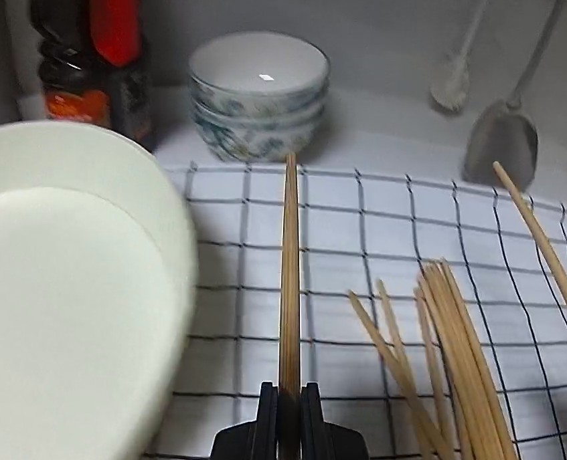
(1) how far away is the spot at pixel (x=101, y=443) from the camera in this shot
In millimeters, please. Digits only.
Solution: 174
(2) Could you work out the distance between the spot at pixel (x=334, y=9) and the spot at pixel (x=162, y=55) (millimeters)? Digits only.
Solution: 177
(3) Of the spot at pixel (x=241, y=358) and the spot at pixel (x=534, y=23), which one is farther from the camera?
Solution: spot at pixel (x=534, y=23)
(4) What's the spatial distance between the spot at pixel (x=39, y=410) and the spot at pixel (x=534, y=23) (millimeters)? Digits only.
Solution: 562
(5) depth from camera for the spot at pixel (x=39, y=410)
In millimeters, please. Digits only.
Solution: 179
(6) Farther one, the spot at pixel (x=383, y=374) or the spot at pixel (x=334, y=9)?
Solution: spot at pixel (x=334, y=9)
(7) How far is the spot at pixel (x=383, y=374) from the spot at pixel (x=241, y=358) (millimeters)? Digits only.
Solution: 93
